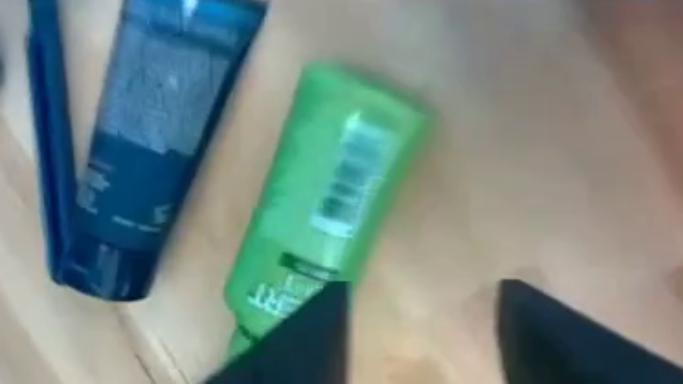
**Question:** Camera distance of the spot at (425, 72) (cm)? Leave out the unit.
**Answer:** 17.5

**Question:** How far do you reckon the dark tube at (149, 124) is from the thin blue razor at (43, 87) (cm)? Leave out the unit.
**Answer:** 4.7

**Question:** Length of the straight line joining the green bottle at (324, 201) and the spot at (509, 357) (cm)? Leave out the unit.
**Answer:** 7.8

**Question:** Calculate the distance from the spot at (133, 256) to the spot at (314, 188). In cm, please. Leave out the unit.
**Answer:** 6.6

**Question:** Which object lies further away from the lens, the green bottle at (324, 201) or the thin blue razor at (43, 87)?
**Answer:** thin blue razor

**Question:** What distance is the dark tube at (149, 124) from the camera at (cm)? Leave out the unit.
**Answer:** 18.6

